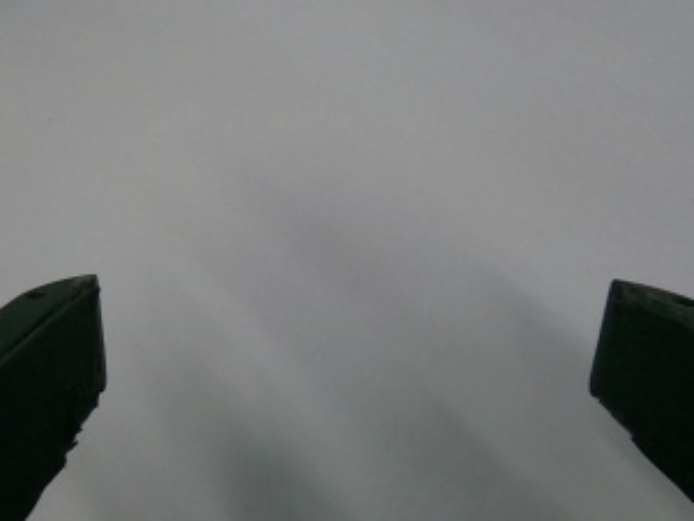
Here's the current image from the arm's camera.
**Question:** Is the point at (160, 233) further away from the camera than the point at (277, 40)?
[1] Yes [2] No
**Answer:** [2]

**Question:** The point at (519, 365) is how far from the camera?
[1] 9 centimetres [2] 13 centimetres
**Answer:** [2]

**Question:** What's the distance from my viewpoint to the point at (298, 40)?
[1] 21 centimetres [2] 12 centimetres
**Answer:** [1]

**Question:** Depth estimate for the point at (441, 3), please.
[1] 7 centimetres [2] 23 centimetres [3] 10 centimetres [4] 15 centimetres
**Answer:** [2]

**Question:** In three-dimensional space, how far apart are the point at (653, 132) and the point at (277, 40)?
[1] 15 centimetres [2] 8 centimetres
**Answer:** [1]

